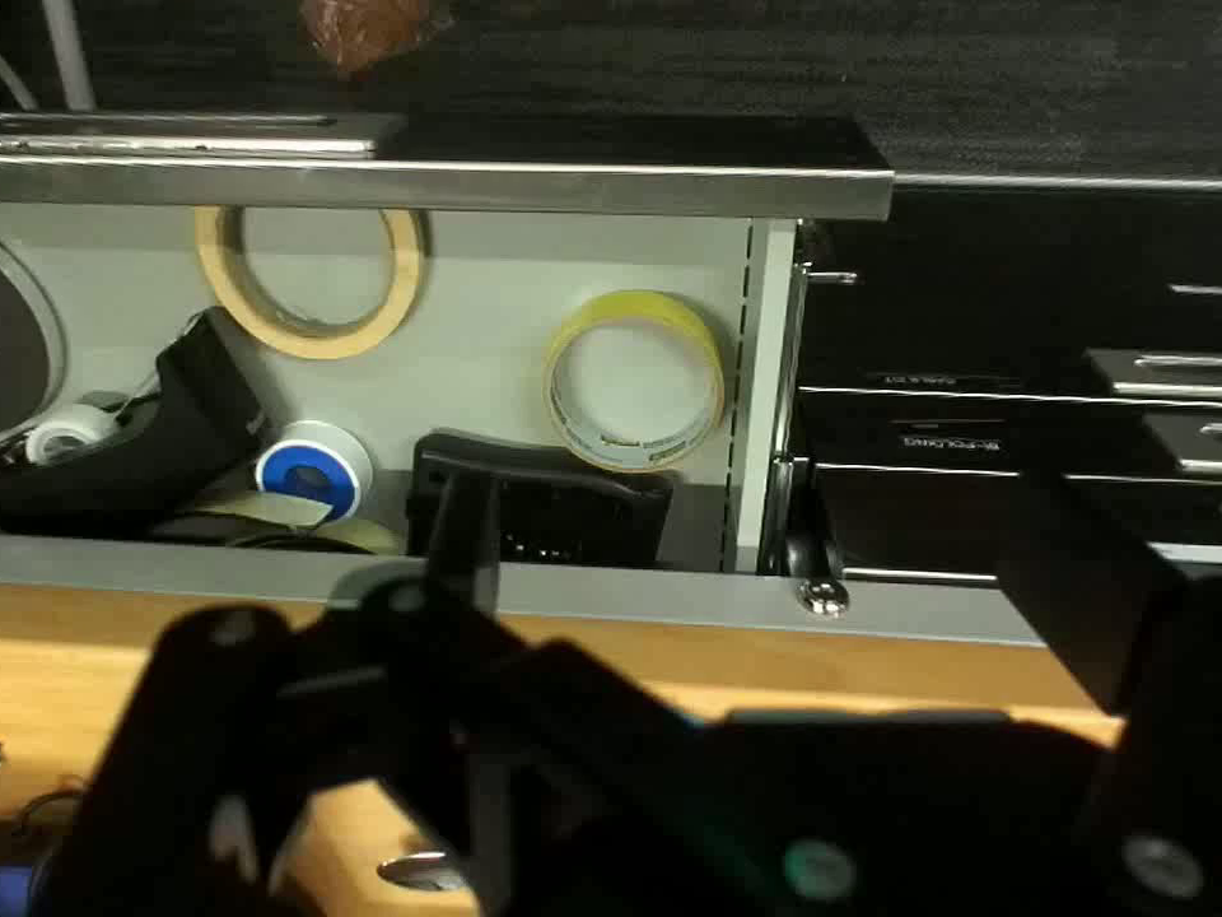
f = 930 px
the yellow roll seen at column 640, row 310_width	0.089 m
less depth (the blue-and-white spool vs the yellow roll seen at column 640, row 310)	the yellow roll
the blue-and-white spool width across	0.055 m
